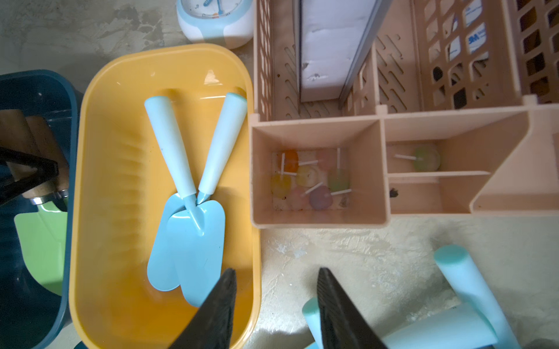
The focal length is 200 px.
Operator: Swiping the pale blue handle @ column 158, row 104 toward the gripper: right or left, from the camera's view?
Robot: Right.
Operator: If a printed copy of the photo were rotated by 180 degrees twice, where would the blue shovel @ column 187, row 252 be, right or left?
Robot: Left.
